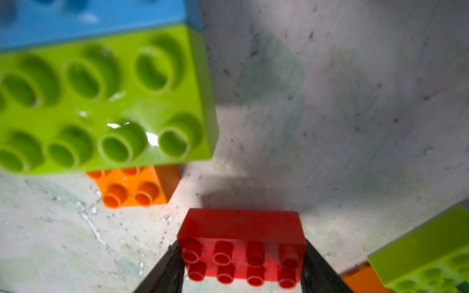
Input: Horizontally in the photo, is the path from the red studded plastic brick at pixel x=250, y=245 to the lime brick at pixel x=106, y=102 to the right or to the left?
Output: left
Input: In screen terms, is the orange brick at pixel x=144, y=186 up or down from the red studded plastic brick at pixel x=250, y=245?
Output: up
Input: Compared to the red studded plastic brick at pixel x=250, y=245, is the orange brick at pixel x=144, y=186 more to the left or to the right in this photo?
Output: left
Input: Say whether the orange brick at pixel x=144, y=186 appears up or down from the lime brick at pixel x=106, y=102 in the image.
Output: down
